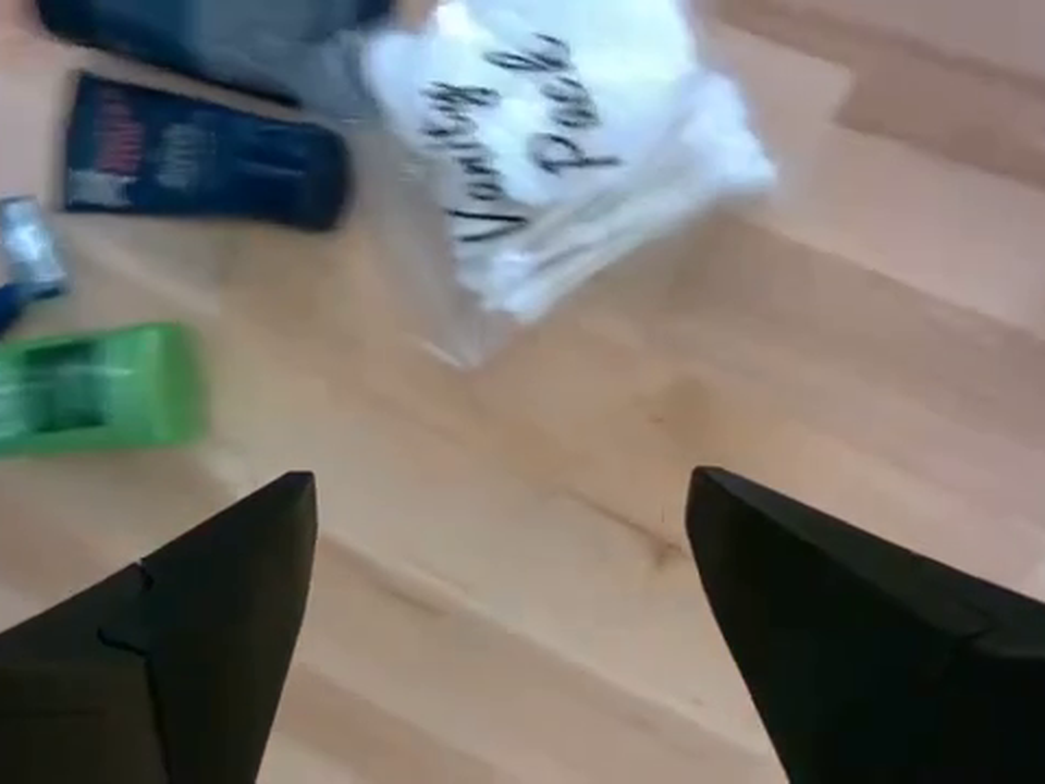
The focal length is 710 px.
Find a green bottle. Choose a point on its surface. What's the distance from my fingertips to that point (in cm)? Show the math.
Where the fingertips would meet: at (521, 510), depth ≈ 10.9 cm
Green bottle: at (99, 390), depth ≈ 20.5 cm
Forward = object depth - fingertip depth = 20.5 - 10.9 = 9.6 cm
Right of the fingertips ≈ -11.3 cm
Down from the fingertips ≈ -1.8 cm
Straight-line distance = √(forward² + right² + down²) = √(9.6² + (-11.3)² + (-1.8)²) = 14.9 cm
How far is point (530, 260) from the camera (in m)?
0.181
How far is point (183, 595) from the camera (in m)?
0.067
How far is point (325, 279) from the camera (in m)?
0.216
